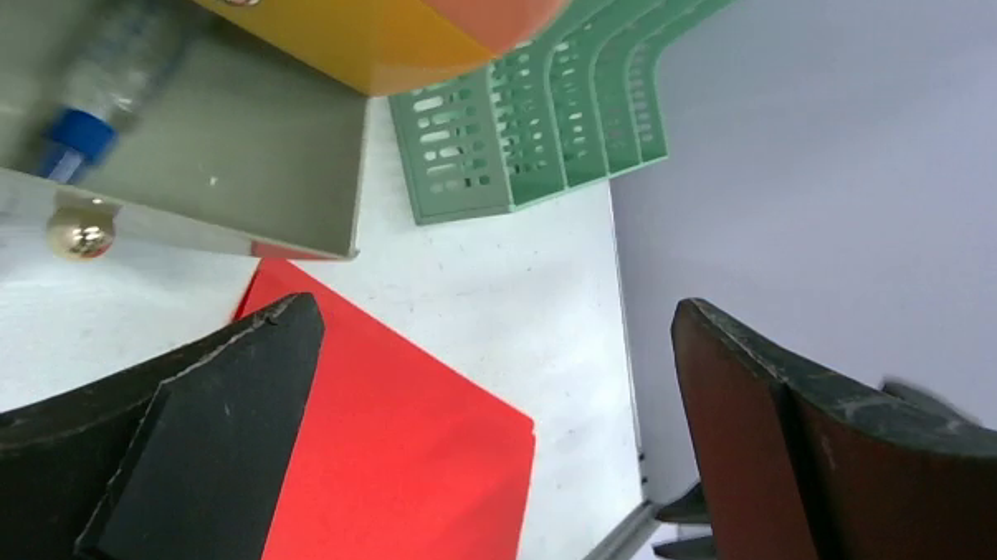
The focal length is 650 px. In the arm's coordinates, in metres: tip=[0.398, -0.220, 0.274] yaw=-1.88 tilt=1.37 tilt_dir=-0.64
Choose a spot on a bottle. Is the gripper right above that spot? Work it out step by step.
Bottle: at (134, 50)
Going straight down, the gripper lands at: (27, 368)
Offset right in the image: about 0.006 m
Offset up in the image: about 0.156 m
Image right, in the arm's axes = (cos(yaw), sin(yaw)) = (cos(-1.88), sin(-1.88)) = (-0.304, -0.953)
Image up, in the arm's axes = (-sin(yaw), cos(yaw)) = (0.953, -0.304)
Move = offset right * image right + offset up * image up = 0.006 * (-0.304, -0.953) + 0.156 * (0.953, -0.304) = (0.147, -0.053) m
Target = tip + move = (0.398, -0.220) + (0.147, -0.053) = (0.545, -0.273) m
Length of the move = sqrt(0.147^2 + (-0.053)^2) = 0.156 m
Lined up (within 0.02 m)? 0.156 >= 0.02, so no
